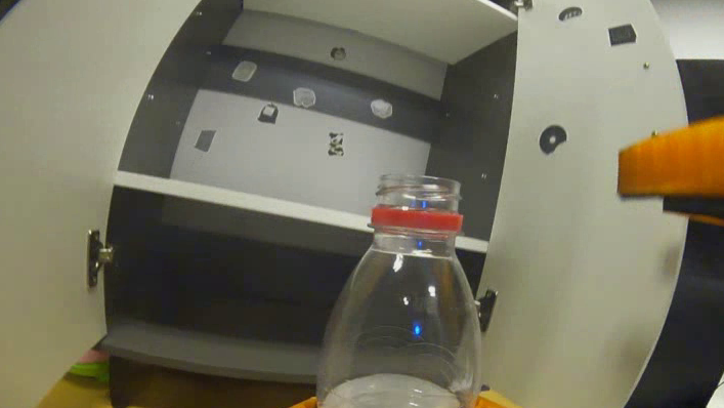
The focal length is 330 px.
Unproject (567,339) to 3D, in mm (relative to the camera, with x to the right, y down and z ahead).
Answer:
(214, 156, 263)

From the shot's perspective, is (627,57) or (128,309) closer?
(627,57)

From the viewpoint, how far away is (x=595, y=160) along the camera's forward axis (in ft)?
0.96

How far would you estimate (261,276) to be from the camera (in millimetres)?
553

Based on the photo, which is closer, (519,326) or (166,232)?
(519,326)

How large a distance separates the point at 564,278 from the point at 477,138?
12.72 inches

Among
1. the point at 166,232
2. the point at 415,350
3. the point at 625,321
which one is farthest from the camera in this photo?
the point at 166,232

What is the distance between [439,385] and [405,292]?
0.120ft

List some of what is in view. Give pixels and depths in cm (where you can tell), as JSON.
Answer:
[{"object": "clear bottle", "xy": [396, 357]}, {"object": "white cabinet", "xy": [289, 208], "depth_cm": 32.4}]

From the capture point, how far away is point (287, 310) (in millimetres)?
517

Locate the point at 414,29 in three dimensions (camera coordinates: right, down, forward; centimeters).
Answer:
(9.7, -41.6, 58.6)

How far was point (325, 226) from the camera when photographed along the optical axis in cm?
57.8

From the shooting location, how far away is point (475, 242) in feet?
1.37

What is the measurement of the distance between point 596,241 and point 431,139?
1.547ft

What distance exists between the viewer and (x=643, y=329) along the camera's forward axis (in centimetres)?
19.2

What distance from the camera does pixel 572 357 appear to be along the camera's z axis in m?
0.25

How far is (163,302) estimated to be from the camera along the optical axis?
0.40m

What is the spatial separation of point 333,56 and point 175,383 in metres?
0.71
